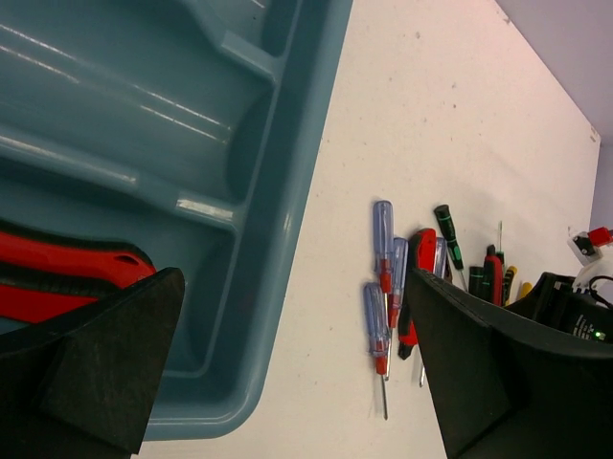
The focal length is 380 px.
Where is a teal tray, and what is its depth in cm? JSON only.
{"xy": [287, 143], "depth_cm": 25.8}
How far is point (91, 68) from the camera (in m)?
0.25
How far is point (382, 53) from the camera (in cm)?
42.4
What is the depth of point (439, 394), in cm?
11.6
